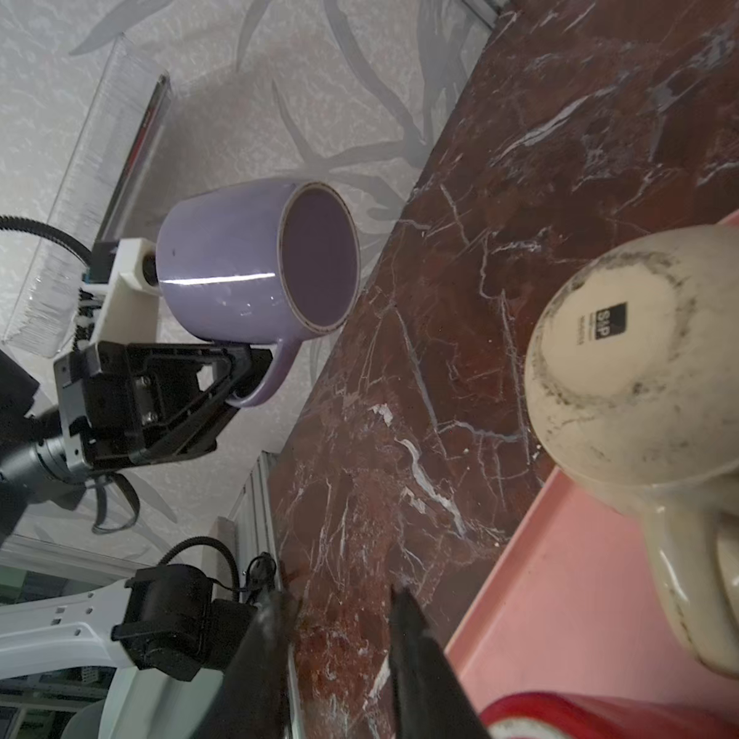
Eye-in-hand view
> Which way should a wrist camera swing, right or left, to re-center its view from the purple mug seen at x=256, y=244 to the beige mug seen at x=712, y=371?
Right
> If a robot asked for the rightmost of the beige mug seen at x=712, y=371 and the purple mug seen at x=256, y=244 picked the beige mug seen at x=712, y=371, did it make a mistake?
No
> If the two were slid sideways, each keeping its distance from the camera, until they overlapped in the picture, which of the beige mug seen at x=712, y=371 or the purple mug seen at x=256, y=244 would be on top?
The beige mug
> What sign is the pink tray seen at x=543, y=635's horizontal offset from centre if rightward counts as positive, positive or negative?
Positive
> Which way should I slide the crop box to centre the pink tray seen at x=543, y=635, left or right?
Right
